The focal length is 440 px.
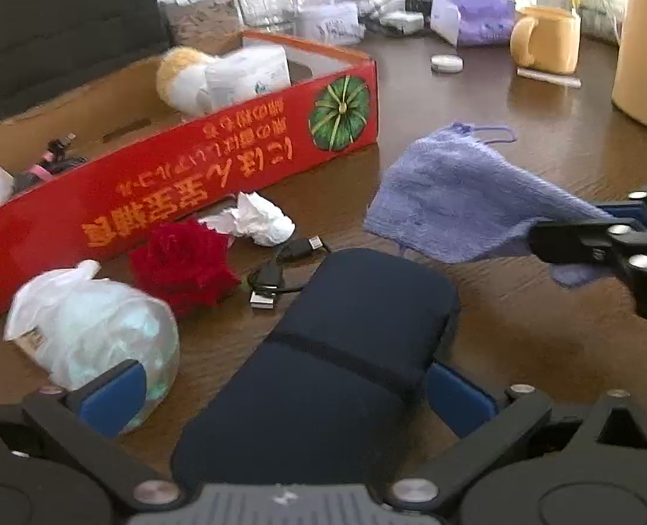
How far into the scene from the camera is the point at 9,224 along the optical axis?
0.208m

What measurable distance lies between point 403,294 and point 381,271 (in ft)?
0.053

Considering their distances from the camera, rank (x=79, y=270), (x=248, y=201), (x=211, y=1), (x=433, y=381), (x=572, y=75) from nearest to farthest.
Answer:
(x=433, y=381)
(x=79, y=270)
(x=248, y=201)
(x=572, y=75)
(x=211, y=1)

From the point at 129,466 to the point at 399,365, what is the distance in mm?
115

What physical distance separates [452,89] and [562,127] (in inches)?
5.21

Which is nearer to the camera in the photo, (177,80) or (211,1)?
(177,80)

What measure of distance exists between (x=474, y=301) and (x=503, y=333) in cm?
2.5

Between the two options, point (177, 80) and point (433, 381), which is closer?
point (433, 381)

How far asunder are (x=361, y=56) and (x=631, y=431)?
1.037 ft

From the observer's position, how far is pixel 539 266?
23.2cm

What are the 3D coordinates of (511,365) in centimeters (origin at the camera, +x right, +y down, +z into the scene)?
(8.7, 4.7, 18.6)

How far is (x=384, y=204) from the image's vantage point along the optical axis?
229 mm

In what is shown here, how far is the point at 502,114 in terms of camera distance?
1.270ft

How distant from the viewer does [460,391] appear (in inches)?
4.59

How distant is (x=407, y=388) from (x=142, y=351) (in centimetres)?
9.9

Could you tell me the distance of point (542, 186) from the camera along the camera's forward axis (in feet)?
0.578

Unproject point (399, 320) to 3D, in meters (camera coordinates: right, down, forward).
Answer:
(0.031, 0.024, 0.176)

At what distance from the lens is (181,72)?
359 mm

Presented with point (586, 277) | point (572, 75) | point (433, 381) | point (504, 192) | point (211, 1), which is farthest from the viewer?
point (211, 1)

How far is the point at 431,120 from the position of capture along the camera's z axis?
0.383 meters

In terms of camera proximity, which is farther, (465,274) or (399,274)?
(465,274)

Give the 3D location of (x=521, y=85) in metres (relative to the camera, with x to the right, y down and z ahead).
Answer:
(0.236, -0.203, 0.450)

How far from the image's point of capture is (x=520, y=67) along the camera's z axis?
1.638 feet
